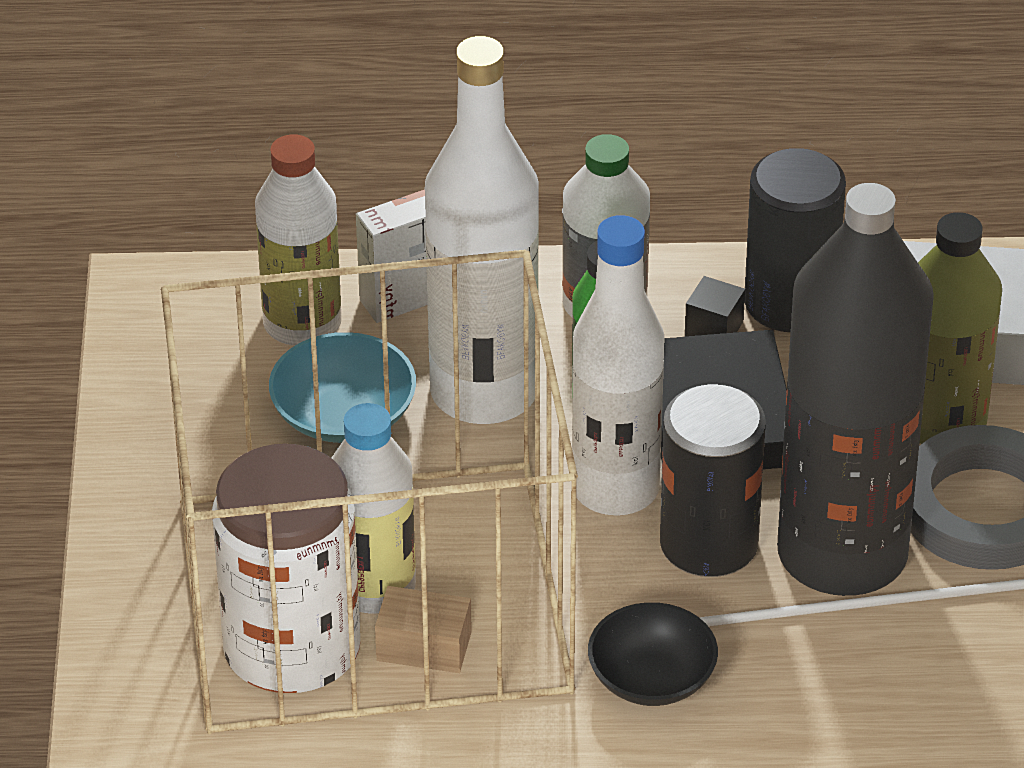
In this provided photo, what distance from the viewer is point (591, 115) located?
13.463 feet

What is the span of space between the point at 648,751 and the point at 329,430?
1.171 ft

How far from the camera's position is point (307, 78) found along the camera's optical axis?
4149 millimetres

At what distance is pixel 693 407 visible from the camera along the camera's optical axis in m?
2.52

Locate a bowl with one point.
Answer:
(652, 653)

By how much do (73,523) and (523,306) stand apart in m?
0.34

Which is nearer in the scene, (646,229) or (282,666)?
(282,666)

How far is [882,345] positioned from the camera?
241.3cm

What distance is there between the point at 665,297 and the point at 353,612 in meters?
0.41

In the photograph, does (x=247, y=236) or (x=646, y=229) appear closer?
(x=646, y=229)

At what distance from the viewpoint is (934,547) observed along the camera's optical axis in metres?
2.59

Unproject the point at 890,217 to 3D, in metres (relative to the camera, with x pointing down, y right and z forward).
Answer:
(-0.102, 0.232, 2.384)

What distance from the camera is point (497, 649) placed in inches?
97.25

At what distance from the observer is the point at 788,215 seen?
2.67m

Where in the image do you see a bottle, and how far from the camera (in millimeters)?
[618, 379], 2535 millimeters

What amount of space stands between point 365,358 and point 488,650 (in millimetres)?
275

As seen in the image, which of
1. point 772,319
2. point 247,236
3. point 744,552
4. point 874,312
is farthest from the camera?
point 247,236

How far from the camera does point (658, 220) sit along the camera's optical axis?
13.070ft

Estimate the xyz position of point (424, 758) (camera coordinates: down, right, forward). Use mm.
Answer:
(238, -56, 2471)
